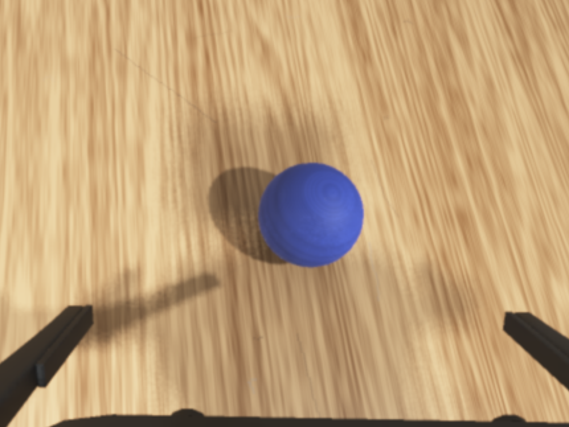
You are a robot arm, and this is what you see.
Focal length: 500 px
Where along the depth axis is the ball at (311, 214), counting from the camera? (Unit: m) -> The ball at (311, 214) sits 0.173 m from the camera.
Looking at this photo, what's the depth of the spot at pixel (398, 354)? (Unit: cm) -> Measured from the camera, the spot at pixel (398, 354) is 20.4 cm away.
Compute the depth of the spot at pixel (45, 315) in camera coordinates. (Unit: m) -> The range from the camera to the spot at pixel (45, 315) is 0.164 m.
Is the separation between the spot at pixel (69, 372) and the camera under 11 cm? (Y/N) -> N
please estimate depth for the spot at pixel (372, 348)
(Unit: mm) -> Seen from the camera, the spot at pixel (372, 348) lies at a depth of 201 mm.
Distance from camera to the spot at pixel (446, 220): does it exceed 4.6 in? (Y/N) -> Y
